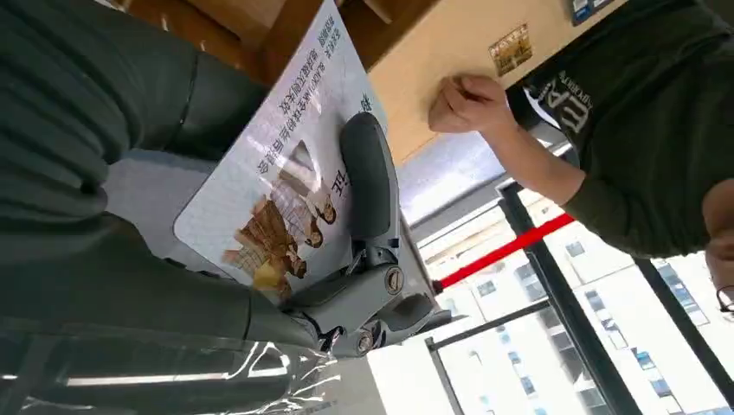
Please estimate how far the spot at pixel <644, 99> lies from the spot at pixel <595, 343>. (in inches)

approx 108.5 in

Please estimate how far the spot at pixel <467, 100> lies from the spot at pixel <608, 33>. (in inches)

approx 13.7 in

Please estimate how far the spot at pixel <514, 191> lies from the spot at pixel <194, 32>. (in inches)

approx 133.4 in

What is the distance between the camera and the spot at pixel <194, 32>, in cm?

Its depth is about 25.3 cm.

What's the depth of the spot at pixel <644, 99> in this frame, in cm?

About 62.3 cm from the camera.

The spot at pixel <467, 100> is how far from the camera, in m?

It's 0.550 m away.

